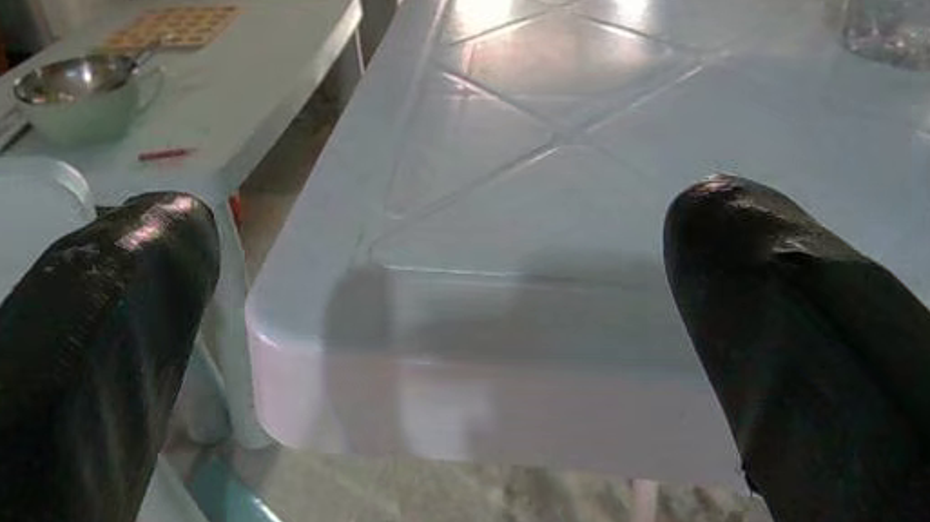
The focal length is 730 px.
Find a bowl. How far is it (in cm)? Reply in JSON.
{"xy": [82, 100], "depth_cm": 83.2}
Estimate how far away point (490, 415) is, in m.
0.18
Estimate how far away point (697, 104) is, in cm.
29.1
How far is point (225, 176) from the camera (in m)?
0.81
